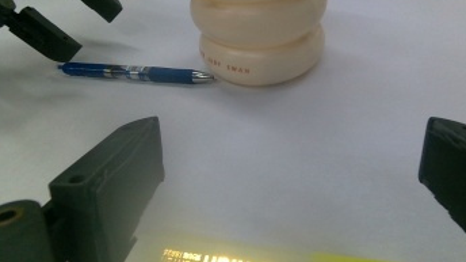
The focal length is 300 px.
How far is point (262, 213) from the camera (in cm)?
14.7
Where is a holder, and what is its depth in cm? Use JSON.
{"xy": [262, 15], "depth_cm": 18.6}
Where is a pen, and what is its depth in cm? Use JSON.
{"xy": [136, 73], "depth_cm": 24.1}
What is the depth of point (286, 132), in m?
0.19
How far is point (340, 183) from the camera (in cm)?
15.7
